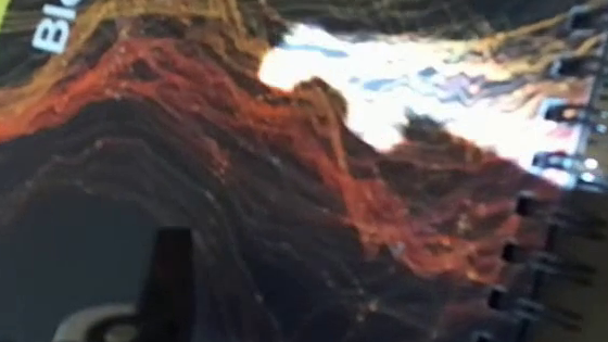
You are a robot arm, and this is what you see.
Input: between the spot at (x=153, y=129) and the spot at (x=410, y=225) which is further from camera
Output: The spot at (x=153, y=129)
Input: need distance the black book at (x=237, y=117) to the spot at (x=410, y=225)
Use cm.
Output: 4.7 cm
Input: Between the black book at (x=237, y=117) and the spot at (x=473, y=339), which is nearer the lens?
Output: The spot at (x=473, y=339)
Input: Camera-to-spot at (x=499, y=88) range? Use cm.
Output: 14.8 cm
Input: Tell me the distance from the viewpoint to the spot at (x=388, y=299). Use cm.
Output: 15.1 cm
